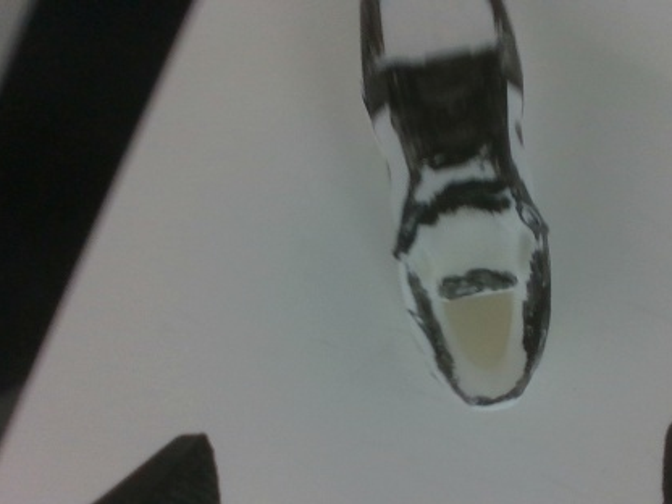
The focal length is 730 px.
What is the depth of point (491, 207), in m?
0.220
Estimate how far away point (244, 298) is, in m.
0.280
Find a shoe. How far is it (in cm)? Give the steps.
Location: (443, 88)
Edge pixels: (393, 208), (527, 186)
Size in pixels = √((527 − 393)² + (208 − 186)²) = 136 px
Real size ≈ 4.2 cm
Depth = focal length × real size ÷ size in pixels = 730 × 4.2 ÷ 136 = 22.5 cm
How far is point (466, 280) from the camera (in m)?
0.221
